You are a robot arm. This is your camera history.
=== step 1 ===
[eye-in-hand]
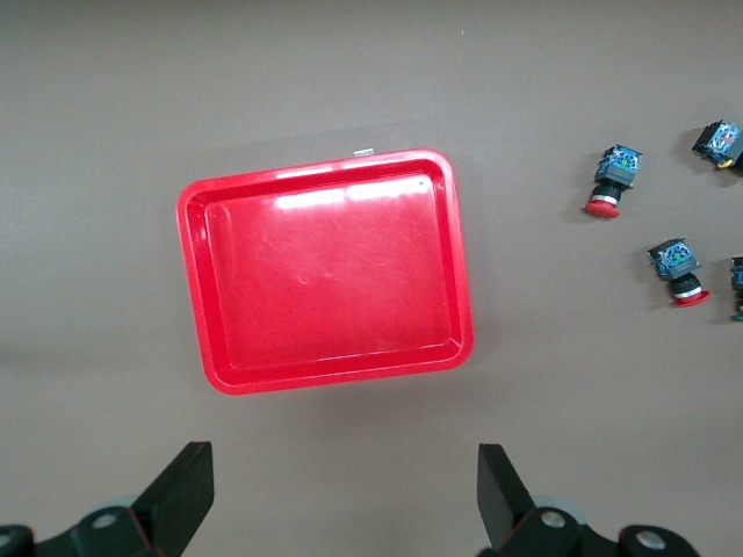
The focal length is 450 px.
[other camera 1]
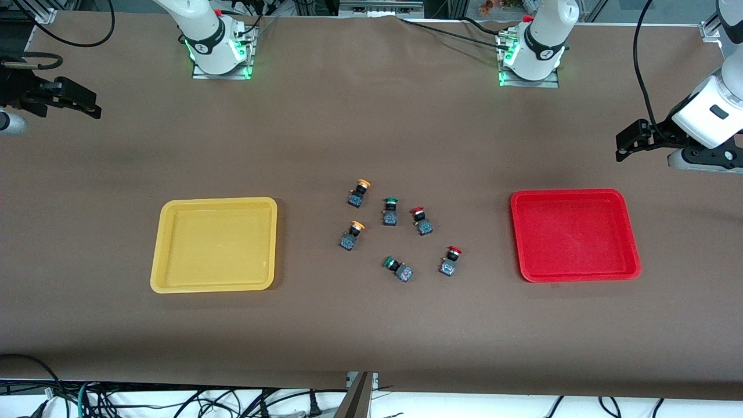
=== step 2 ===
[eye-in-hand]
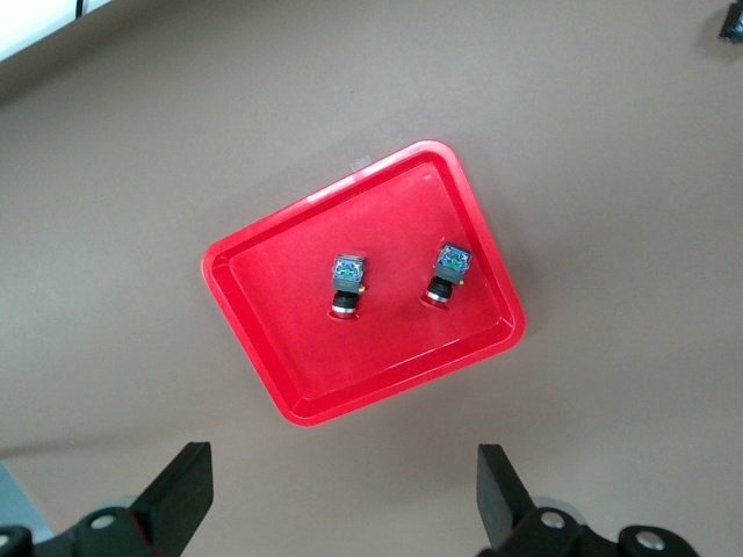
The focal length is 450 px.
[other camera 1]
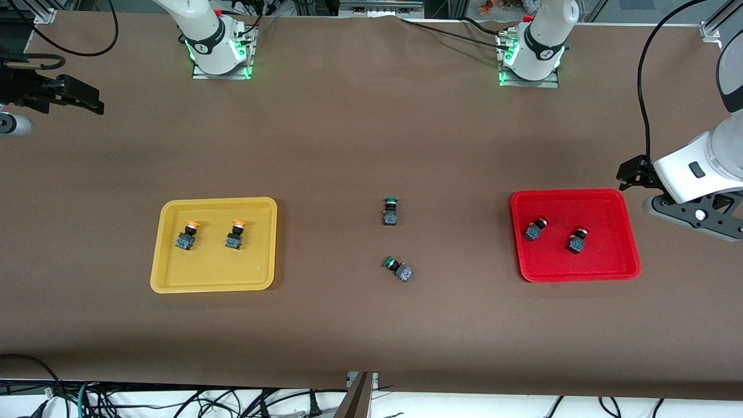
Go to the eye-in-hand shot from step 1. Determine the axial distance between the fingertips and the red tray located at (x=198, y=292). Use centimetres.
38.0 centimetres

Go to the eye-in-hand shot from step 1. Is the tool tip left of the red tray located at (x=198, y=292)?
no

